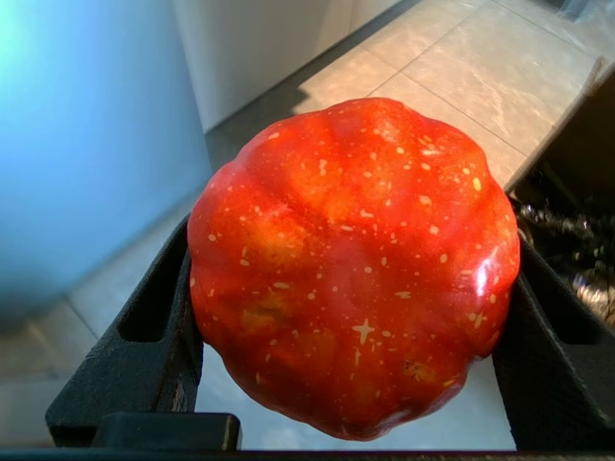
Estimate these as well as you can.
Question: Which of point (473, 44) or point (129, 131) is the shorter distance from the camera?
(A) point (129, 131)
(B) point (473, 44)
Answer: (A) point (129, 131)

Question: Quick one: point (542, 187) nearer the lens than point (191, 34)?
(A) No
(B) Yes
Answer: (A) No

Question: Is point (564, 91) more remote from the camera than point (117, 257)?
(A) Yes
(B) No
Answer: (A) Yes

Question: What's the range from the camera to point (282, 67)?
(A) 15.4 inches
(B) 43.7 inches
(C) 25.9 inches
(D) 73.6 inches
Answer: (B) 43.7 inches

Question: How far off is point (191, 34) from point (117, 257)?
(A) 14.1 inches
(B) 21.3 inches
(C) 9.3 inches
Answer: (B) 21.3 inches

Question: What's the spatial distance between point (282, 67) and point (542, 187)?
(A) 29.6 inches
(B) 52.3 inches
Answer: (A) 29.6 inches

